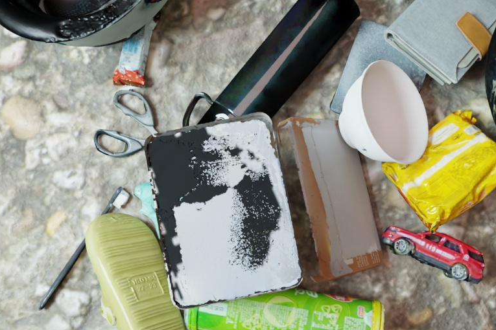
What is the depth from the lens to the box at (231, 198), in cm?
62.5
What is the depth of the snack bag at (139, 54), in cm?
73.7
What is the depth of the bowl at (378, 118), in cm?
67.0
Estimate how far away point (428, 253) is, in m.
0.659
